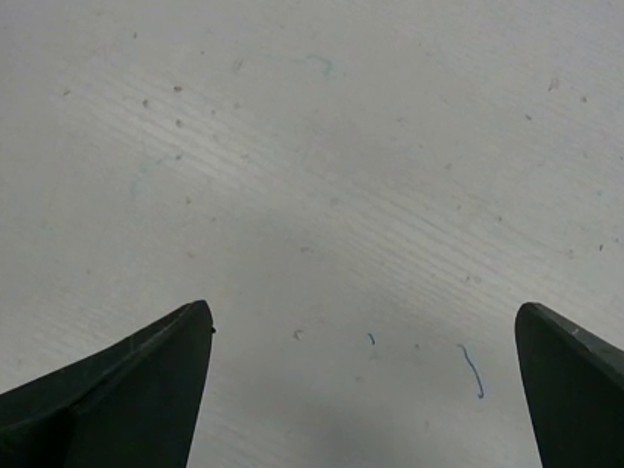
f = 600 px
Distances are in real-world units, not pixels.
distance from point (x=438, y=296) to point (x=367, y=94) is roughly 0.096 metres
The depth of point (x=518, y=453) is 0.237 metres.
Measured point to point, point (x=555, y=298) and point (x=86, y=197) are 0.208 metres apart.
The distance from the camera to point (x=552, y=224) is 0.252 metres.
